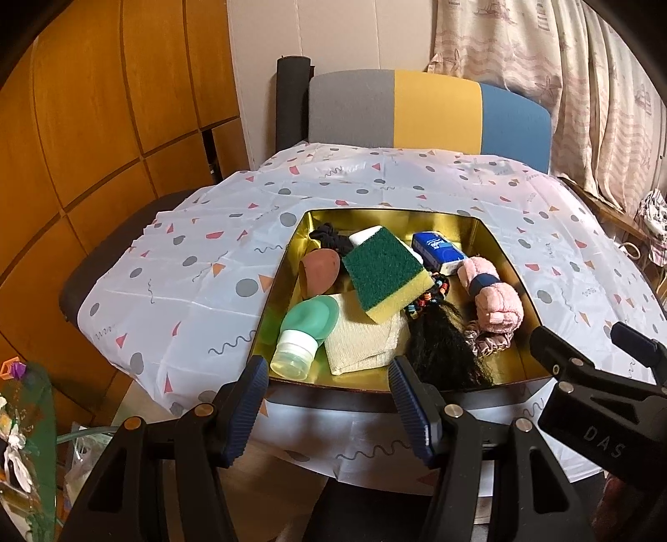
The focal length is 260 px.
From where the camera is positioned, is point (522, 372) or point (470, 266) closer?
point (522, 372)

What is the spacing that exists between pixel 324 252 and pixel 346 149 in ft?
2.21

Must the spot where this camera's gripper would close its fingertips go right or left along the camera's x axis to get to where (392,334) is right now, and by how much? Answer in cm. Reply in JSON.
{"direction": "right", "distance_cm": 6.0}

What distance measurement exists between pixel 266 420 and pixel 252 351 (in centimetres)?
6.8

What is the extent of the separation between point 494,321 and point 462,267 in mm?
105

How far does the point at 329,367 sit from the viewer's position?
0.778 ft

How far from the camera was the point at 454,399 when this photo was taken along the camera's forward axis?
16.7 centimetres

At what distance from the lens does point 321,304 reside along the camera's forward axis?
0.25m

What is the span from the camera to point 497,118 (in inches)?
27.66

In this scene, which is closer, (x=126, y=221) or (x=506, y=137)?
(x=126, y=221)

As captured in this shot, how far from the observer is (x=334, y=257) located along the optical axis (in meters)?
0.30

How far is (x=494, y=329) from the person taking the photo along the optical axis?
215 millimetres

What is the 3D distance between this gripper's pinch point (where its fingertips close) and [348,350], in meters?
0.11

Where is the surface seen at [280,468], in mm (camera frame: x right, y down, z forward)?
(-143, 533, 625)

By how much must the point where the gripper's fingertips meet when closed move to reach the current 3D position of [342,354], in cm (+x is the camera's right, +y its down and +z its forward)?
(1.3, 2.4, 10.2)

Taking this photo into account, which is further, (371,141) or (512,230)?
(371,141)

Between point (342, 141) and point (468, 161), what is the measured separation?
20.82 inches

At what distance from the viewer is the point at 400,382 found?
0.09 meters

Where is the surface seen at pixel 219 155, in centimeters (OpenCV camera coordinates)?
(-55.5, -69.2, 109.5)

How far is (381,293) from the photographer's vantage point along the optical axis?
0.762 ft

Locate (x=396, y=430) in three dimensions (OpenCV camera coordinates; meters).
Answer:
(0.059, 0.121, 0.192)

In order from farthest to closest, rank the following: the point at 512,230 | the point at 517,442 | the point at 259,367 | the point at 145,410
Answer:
the point at 145,410 > the point at 512,230 > the point at 259,367 > the point at 517,442

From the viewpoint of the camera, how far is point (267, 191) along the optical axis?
565mm

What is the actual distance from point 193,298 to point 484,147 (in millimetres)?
1141

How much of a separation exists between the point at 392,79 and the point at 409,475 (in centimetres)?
120.3

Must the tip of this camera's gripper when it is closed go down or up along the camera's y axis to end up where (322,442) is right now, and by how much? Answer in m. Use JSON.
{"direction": "down", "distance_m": 0.097}

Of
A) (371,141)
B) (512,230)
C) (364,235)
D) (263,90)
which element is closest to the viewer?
(364,235)
